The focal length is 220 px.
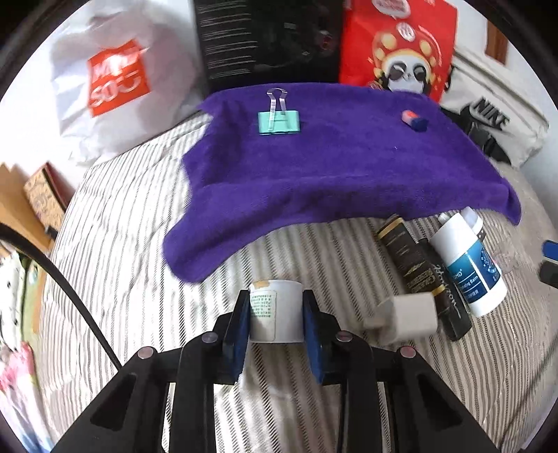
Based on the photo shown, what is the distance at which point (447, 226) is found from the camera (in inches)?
4.52

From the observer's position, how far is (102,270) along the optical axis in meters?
0.14

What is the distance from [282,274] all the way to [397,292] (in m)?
0.08

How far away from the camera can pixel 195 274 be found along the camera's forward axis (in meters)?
0.13

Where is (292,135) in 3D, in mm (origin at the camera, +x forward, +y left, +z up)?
(209, -18, 114)

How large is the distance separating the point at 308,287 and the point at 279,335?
1.75 inches

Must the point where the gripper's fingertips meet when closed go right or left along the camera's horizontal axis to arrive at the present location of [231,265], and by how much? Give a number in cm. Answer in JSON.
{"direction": "left", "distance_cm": 2.9}

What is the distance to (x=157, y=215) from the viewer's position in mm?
169

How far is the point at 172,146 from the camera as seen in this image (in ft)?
0.75

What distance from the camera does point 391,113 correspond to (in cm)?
24.1

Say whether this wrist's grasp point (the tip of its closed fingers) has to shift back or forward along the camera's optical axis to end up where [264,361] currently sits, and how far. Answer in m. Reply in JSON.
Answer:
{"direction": "back", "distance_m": 0.022}

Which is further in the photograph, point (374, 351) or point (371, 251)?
point (371, 251)

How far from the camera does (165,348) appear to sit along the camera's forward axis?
111 millimetres

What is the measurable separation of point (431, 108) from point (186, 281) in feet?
1.31

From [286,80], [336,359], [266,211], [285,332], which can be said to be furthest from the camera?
[286,80]

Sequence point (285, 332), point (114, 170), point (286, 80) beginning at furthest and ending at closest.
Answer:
point (286, 80) > point (114, 170) > point (285, 332)

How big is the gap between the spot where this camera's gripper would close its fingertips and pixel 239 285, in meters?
0.02

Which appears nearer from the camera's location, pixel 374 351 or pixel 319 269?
pixel 374 351

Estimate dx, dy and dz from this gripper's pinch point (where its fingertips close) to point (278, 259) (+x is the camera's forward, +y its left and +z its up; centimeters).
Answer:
(1.1, -0.2, 2.3)

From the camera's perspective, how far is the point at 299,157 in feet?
0.62

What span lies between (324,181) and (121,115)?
0.840 ft

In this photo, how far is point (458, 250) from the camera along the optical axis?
108 mm

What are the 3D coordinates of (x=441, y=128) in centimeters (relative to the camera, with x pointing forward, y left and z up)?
(21.6, -25.1, 17.2)

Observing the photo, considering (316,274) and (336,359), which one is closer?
(336,359)

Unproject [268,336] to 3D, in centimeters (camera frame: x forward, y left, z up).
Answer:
(9.3, 0.3, -4.4)

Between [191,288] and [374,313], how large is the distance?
11.9 centimetres

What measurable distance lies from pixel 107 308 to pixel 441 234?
25.7cm
